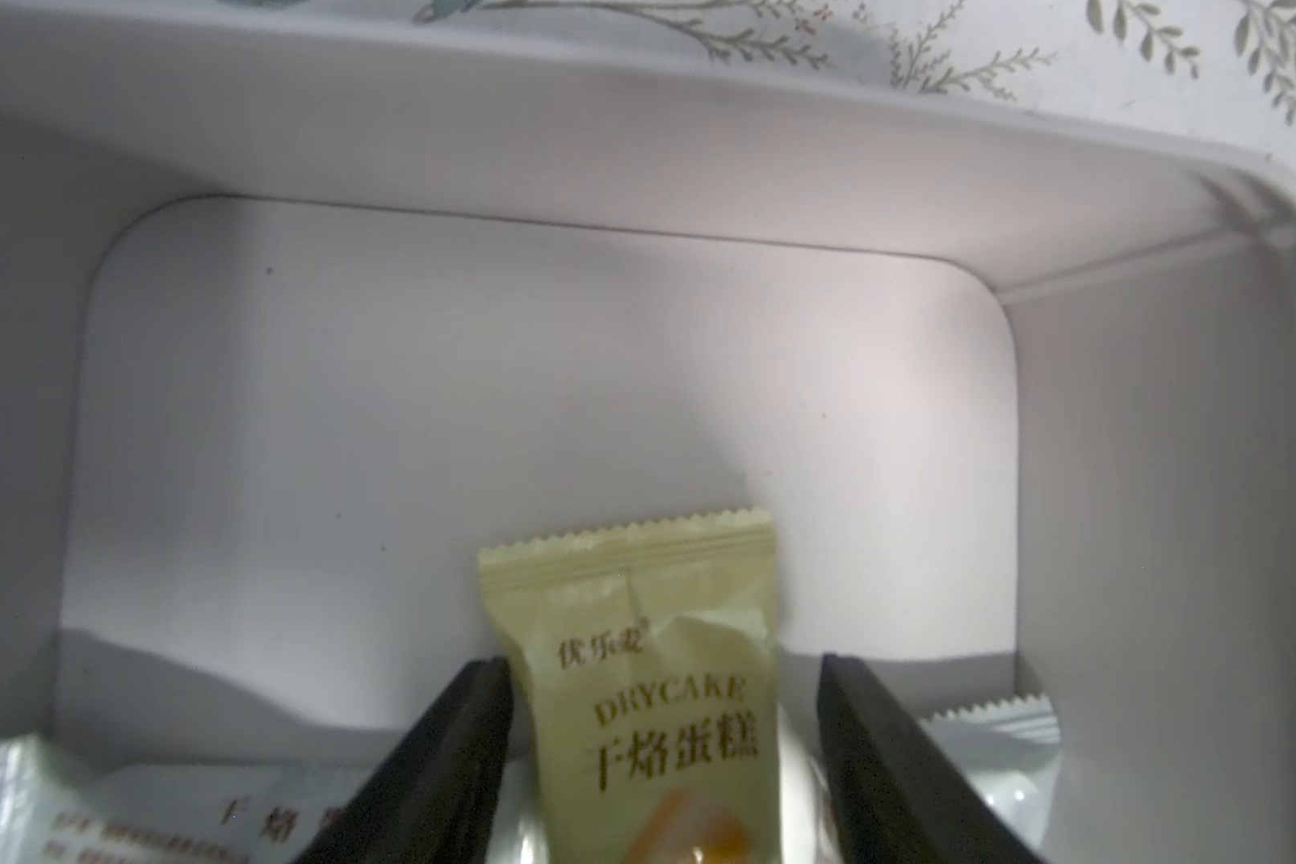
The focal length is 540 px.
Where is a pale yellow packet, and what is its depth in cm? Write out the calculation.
Position in the image: (633, 616)
Opposite edges: (522, 689), (775, 687)
Size in pixels = √((775 − 522)² + (689 − 687)²) = 253 px
Physical size ≈ 4.4 cm
Depth = focal length × physical size ÷ size in pixels = 540 × 4.4 ÷ 253 = 9.4 cm
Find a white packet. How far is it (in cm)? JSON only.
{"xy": [999, 740], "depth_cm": 10.6}
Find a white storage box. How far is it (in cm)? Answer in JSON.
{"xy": [492, 290], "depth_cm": 10.6}
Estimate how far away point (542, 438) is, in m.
0.106
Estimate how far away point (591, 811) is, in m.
0.091
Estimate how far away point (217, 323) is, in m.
0.100
